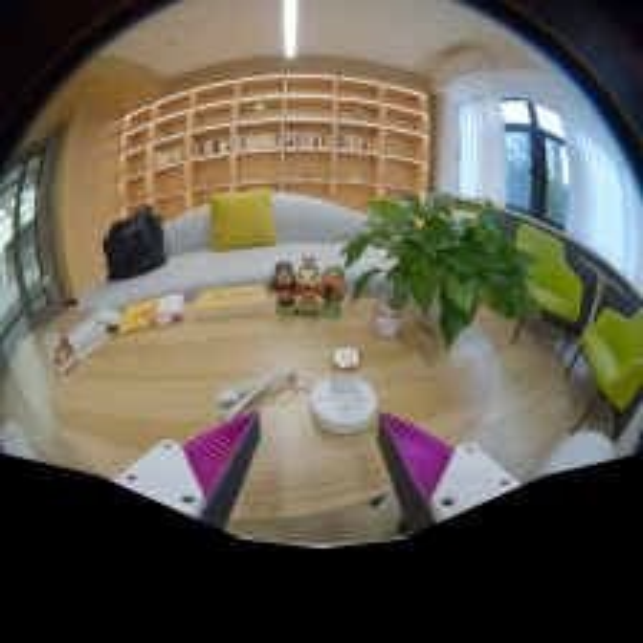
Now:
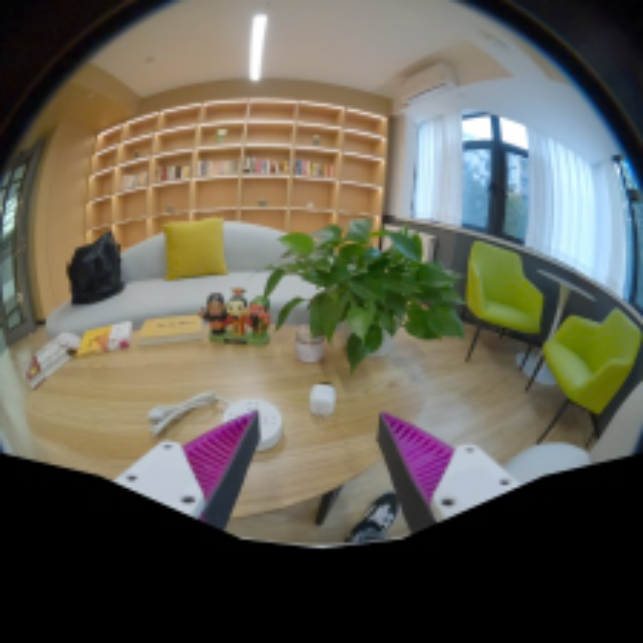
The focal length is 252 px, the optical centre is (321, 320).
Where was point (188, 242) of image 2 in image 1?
[235, 213]
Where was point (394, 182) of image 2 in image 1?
[438, 158]
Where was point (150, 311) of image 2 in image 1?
[200, 283]
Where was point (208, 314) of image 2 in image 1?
[275, 283]
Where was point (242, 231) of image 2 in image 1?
[292, 202]
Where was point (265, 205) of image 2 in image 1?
[309, 178]
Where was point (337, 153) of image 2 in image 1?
[380, 128]
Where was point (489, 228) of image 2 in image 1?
[532, 211]
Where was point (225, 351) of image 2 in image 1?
[295, 323]
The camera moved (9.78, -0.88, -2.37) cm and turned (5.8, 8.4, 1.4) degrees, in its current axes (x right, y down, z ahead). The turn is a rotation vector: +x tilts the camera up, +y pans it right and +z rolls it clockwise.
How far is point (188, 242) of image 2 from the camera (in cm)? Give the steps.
Same point in image 1: (235, 213)
Lens distortion: too large to triangulate
Depth ≈ 129.4 cm
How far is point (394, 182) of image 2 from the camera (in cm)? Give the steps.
Same point in image 1: (438, 158)
Lens distortion: too large to triangulate
Depth ≈ 272.4 cm
